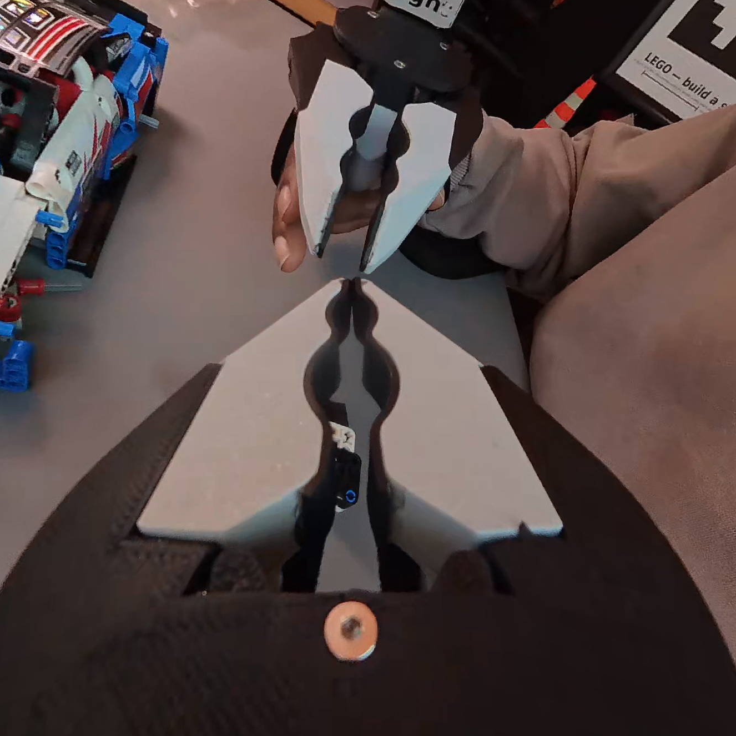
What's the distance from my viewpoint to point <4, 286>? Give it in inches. 6.1
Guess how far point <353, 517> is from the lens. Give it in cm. 21.7
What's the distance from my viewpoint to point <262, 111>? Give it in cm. 36.8
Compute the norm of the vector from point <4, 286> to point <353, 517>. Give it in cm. 17.0
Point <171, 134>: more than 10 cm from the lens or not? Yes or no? yes
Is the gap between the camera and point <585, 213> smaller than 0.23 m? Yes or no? no
